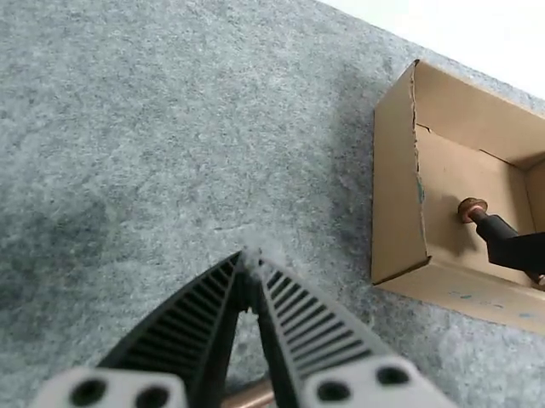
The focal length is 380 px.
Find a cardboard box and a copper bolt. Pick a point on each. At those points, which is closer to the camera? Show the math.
Cardboard box: pixel (453, 142), depth ~ 31.6 cm
Copper bolt: pixel (472, 208), depth ~ 26.9 cm
Compare the depths: 26.9 < 31.6
Answer: copper bolt
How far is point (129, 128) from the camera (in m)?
0.218
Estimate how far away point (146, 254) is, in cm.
19.0
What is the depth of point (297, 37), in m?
0.309
